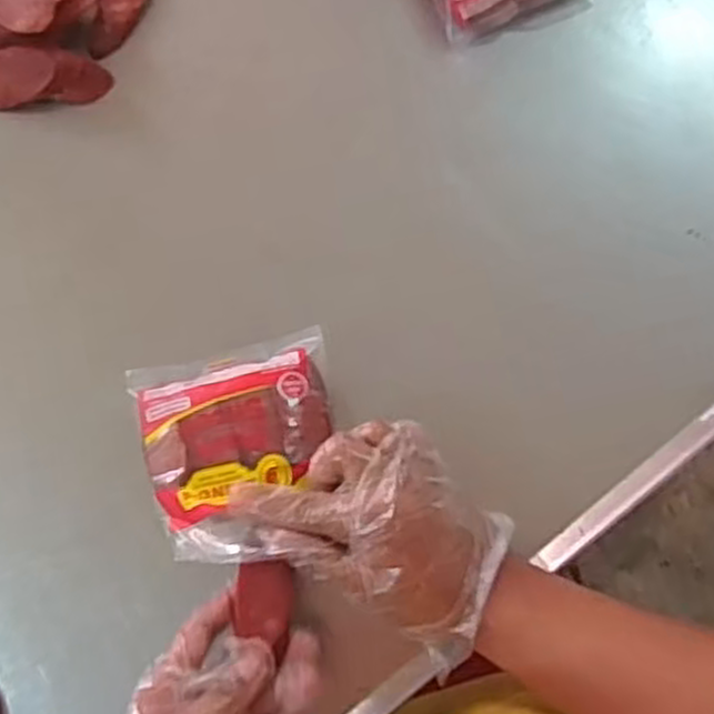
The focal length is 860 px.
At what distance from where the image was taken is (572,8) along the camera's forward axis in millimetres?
678

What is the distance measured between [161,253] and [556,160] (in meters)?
0.366

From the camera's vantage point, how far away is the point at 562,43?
72.4 centimetres

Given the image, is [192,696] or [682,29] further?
[682,29]

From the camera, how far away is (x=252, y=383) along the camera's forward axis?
0.622 metres

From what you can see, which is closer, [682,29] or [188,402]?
[188,402]

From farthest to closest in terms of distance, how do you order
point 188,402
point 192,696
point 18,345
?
point 18,345 → point 188,402 → point 192,696

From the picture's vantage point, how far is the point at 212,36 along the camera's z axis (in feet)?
2.343

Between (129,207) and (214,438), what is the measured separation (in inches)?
9.53

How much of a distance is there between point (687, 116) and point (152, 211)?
47.2 cm

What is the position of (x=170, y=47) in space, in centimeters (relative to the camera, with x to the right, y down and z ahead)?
(-15.9, -26.3, 70.4)

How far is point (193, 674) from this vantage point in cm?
54.1

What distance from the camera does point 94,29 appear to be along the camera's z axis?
672 millimetres

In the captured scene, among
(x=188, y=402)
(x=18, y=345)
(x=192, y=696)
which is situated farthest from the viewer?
(x=18, y=345)

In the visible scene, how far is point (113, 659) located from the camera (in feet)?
2.077

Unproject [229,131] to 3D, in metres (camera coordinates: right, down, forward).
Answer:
(-0.115, -0.203, 0.755)

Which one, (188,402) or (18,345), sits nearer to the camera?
(188,402)

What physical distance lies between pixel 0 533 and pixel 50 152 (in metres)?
0.302

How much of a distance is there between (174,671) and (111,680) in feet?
0.365

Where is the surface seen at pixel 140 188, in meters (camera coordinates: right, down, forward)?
(-0.189, -0.147, 0.734)

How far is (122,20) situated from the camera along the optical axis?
68.0cm

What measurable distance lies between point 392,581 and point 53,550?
10.67 inches

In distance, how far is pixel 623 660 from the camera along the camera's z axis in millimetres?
493
